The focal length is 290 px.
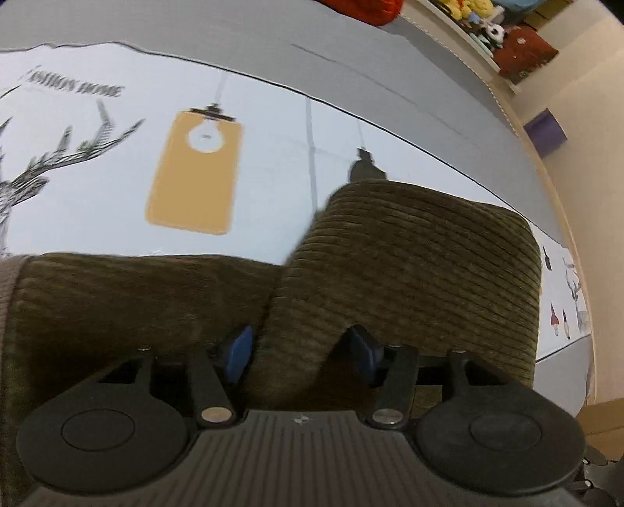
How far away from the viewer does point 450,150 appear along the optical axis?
1.422 feet

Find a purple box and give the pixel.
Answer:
(545,130)

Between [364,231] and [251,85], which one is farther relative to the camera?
[251,85]

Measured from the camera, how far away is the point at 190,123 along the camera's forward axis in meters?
0.210

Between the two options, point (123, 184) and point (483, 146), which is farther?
point (483, 146)

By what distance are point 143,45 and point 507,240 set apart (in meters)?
0.383

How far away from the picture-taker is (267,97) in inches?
10.41

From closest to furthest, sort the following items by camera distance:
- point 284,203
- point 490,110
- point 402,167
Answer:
point 284,203, point 402,167, point 490,110

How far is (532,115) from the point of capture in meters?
1.039

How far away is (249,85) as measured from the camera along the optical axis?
10.17 inches

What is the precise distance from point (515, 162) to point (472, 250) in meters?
0.839

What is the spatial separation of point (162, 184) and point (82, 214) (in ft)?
0.200

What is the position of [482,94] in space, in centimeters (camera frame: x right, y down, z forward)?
(73.4, -69.9, 90.0)

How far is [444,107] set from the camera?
1.714ft

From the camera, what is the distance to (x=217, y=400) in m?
0.067

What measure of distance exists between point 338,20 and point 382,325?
2.084 feet

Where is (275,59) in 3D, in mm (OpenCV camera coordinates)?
(-38, -252, 298)

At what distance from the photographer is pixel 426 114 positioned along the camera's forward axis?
17.41 inches
